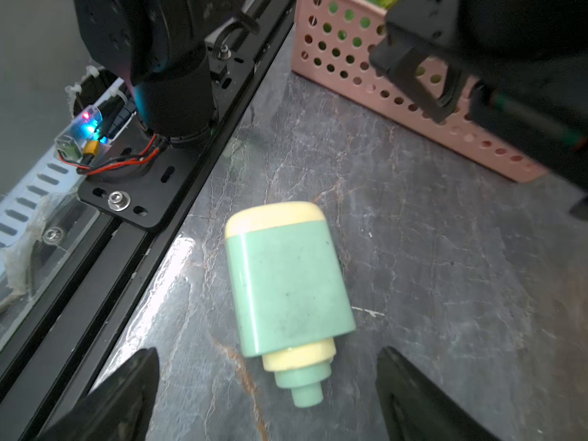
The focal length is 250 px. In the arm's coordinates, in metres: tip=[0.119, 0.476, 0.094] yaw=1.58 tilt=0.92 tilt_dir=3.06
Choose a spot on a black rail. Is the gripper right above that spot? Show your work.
Black rail: at (165, 229)
Spot straight below the gripper: (266, 359)
Error right in the picture ≈ -0.073 m
Error up in the picture ≈ 0.082 m
Picture right, in the arm's axes = (cos(yaw), sin(yaw)) = (cos(1.58), sin(1.58)) = (-0.009, 1.000)
Picture up, in the arm's axes = (-sin(yaw), cos(yaw)) = (-1.000, -0.009)
Move = error right * picture right + error up * picture up = -0.073 * (-0.009, 1.000) + 0.082 * (-1.000, -0.009) = (-0.081, -0.074) m
New position = tip + move = (0.119, 0.476) + (-0.081, -0.074) = (0.038, 0.402) m
Distance to move = sqrt((-0.081)^2 + (-0.074)^2) = 0.110 m
Lined up (within 0.02 m)? 0.110 >= 0.02, so no
